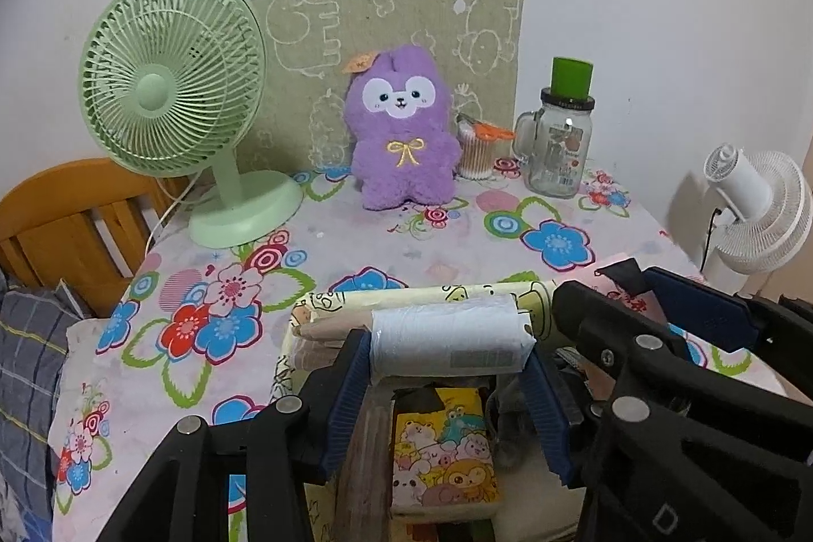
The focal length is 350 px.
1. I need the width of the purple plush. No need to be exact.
roughly 0.12 metres
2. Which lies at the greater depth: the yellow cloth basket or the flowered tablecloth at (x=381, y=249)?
the flowered tablecloth
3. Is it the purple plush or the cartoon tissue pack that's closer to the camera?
the cartoon tissue pack
